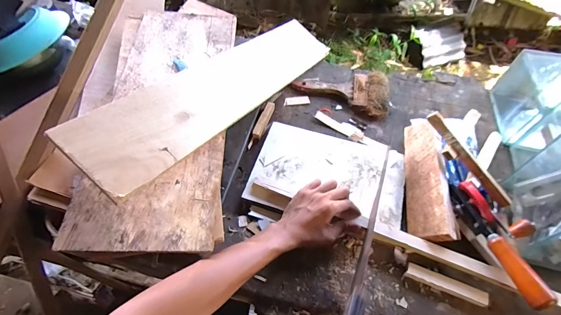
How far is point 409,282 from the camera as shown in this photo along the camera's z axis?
49.2 centimetres

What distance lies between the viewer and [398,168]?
1.928 feet

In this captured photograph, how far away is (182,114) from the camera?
1.591ft

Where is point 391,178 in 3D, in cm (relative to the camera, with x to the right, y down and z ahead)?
(21.3, 4.0, 57.9)

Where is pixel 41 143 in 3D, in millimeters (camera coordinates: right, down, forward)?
(-391, -24, 493)

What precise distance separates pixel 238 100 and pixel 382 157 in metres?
0.303

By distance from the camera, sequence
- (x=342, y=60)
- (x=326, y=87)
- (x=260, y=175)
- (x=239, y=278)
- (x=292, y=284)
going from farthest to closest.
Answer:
(x=342, y=60), (x=326, y=87), (x=260, y=175), (x=292, y=284), (x=239, y=278)

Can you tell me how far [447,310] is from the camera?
46.9cm

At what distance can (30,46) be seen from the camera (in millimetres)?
621

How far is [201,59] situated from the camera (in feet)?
1.991

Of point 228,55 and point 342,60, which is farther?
point 342,60

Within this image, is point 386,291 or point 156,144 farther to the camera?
point 386,291

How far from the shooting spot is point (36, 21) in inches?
25.40

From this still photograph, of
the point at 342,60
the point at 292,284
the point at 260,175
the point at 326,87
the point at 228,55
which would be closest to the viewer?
the point at 292,284

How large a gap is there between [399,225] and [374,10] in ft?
7.334

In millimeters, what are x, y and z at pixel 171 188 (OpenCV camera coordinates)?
(-161, 47, 449)

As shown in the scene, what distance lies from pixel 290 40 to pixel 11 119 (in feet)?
1.921

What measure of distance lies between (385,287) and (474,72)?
233.4cm

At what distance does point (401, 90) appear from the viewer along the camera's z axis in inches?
29.37

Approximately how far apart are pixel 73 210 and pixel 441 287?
1.855ft

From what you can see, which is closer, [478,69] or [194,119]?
[194,119]

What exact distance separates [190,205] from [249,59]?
1.156ft

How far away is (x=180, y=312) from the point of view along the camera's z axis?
338 millimetres
